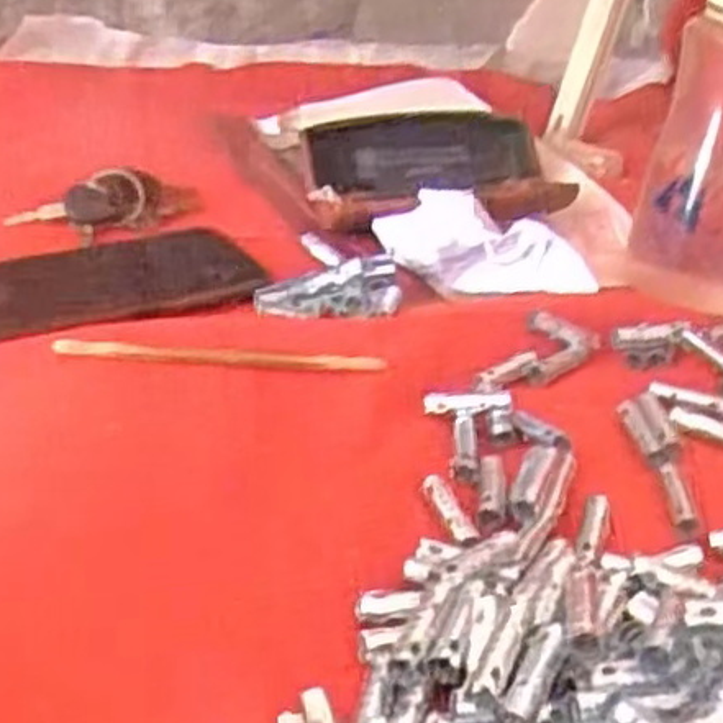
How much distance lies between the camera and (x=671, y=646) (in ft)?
1.089

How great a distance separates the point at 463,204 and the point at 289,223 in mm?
110

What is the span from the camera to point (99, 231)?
1.996 feet

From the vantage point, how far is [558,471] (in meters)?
0.442

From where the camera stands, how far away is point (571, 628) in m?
0.333

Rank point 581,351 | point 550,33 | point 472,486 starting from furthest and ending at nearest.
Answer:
point 550,33 → point 581,351 → point 472,486

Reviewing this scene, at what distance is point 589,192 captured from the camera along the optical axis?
0.704 meters

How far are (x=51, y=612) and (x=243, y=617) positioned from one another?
0.084 m

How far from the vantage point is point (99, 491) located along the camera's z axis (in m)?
0.482

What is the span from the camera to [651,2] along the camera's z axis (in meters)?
0.907

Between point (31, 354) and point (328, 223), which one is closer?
point (31, 354)

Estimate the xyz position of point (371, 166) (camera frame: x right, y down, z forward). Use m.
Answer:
(0.007, -0.132, 0.713)

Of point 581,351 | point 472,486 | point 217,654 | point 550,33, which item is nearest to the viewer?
point 472,486

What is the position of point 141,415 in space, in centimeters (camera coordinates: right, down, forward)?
(-9.7, 2.4, 47.7)

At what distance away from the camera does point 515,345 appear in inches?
20.90

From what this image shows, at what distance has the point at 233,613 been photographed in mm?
492

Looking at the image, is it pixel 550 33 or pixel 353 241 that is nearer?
pixel 353 241

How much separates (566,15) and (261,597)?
0.607 m

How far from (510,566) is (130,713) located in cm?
20.0

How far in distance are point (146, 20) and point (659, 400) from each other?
44.7 centimetres

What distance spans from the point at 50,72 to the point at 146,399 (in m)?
0.350

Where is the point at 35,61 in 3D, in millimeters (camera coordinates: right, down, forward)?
(-222, -204, 725)

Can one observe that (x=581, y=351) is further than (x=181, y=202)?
No
